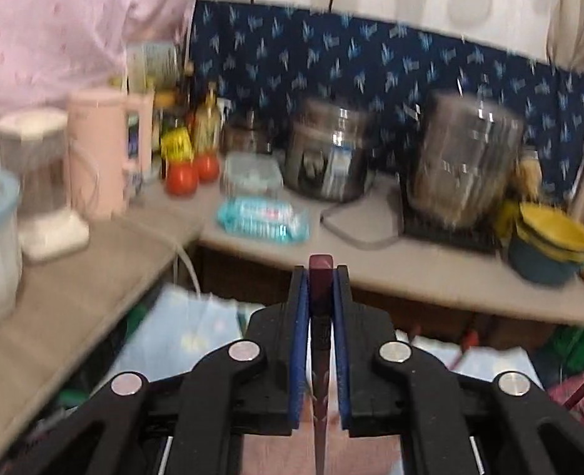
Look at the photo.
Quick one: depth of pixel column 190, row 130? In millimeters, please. The camera is separated from pixel column 190, row 130 by 1106 millimeters.
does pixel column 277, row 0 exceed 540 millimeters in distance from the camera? yes
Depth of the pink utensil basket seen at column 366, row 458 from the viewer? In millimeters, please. The camera depth at the pink utensil basket seen at column 366, row 458 is 365 millimeters.
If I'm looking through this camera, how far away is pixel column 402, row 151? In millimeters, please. In camera coordinates, pixel column 402, row 151 has a depth of 1247 millimeters.
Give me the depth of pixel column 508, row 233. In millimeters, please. The photo places pixel column 508, row 233 at a depth of 1017 millimeters.
